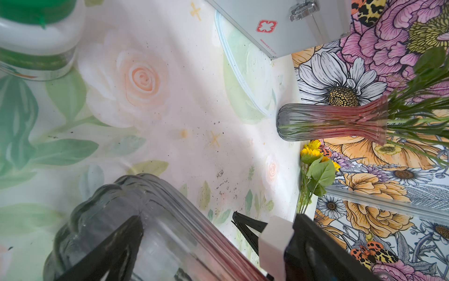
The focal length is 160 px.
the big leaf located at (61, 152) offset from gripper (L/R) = 0.14 metres left.
